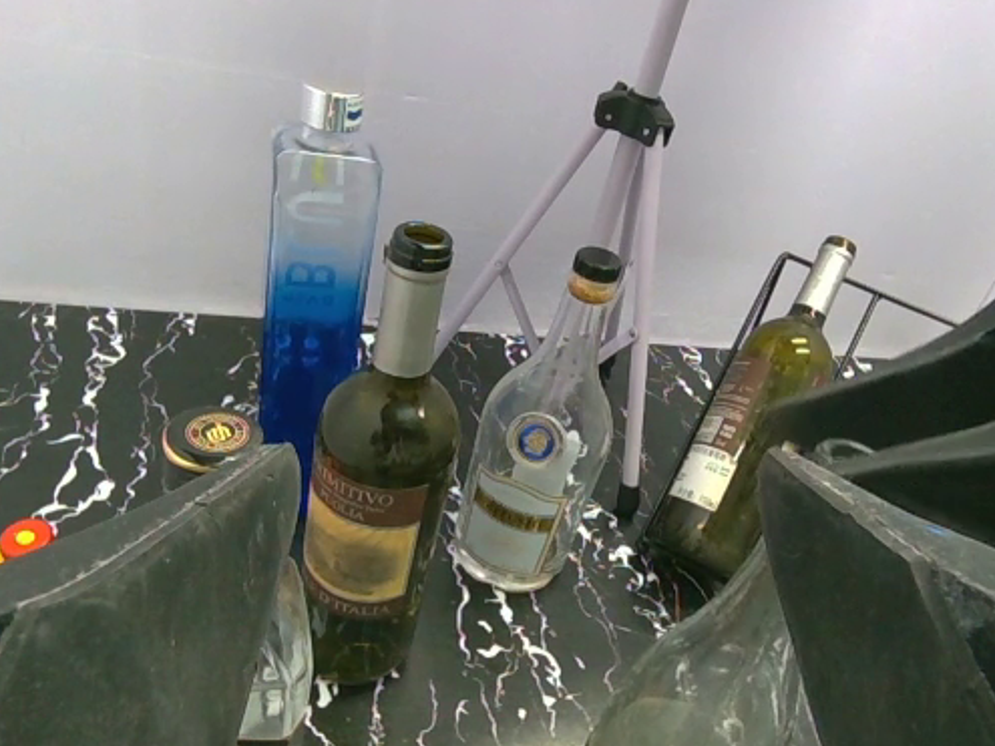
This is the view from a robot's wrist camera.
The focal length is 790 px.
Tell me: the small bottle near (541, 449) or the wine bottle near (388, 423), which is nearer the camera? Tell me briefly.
Going with the wine bottle.
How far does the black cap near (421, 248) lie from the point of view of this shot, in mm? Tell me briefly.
About 344 millimeters.
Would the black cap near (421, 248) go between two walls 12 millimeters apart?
No.
